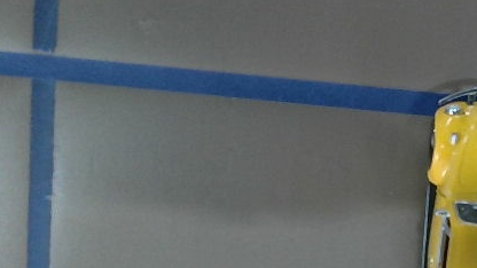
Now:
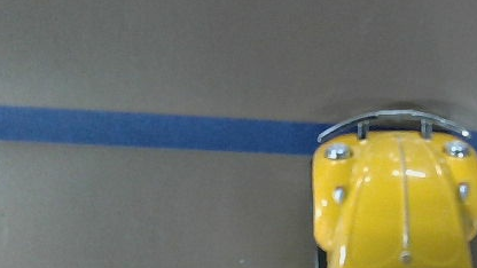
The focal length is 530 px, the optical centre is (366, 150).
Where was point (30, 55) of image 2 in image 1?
[252, 38]
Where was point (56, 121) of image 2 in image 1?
[265, 85]
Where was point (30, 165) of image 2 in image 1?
[244, 116]
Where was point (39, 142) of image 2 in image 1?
[252, 100]
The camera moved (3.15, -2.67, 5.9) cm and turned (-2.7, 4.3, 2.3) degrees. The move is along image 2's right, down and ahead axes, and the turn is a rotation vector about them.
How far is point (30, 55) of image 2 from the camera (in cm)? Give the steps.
Match in image 1: (252, 38)
Lens distortion: small
With the camera's turn undone = (252, 38) rotated by (2.7, -4.3, -2.3) degrees = (203, 15)
Shift in x = 203 - 30 = 173 px
Pixels from centre = 203 - 366 = -163 px
Depth = (focal length * move right - pixels from centre * move ahead) / shift = (530 * 3.15 - (-163) * 5.9) / 173 = (1669.5 - (-961.7)) / 173 = 2631.2 / 173 = 15.2 cm
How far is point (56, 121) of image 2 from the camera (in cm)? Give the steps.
Match in image 1: (265, 85)
Lens distortion: small
With the camera's turn undone = (265, 85) rotated by (2.7, -4.3, -2.3) degrees = (219, 63)
Shift in x = 219 - 56 = 163 px
Pixels from centre = 219 - 366 = -147 px
Depth = (focal length * move right - pixels from centre * move ahead) / shift = (530 * 3.15 - (-147) * 5.9) / 163 = (1669.5 - (-867.3)) / 163 = 2536.8 / 163 = 15.6 cm
